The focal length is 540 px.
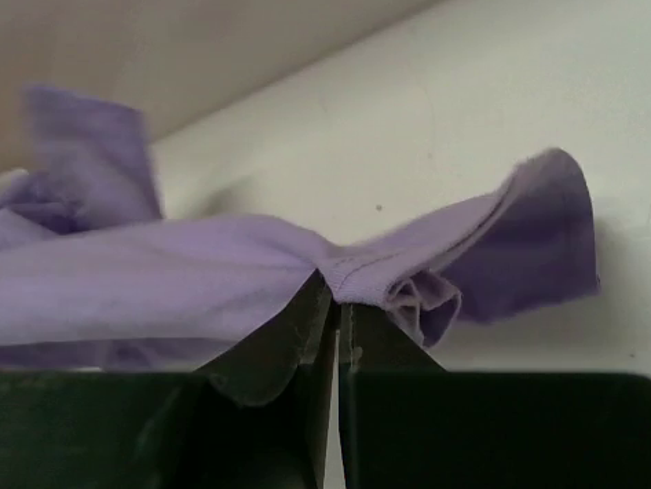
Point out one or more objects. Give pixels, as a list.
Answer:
- lavender t-shirt (172, 281)

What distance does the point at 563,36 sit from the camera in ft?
1.58

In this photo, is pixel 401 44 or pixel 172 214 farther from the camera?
pixel 172 214

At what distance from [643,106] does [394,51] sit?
27.4 cm

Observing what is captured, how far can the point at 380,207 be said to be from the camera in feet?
1.81

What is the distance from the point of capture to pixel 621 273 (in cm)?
40.2

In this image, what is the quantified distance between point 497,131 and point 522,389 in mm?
499

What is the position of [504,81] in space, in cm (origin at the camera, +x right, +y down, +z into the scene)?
(17.3, -15.8, 50.6)

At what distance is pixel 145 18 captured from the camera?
0.56 meters

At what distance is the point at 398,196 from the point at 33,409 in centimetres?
51.9

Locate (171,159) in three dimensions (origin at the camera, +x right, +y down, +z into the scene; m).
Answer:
(-0.219, -0.122, 0.782)

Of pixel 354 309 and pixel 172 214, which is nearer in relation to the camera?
pixel 354 309

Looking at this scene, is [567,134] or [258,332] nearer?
[258,332]

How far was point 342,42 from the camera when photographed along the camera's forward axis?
0.62 m

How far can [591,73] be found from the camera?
0.46 metres

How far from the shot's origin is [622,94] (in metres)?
0.44

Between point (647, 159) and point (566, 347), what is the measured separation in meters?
0.17

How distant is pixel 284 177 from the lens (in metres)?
0.64
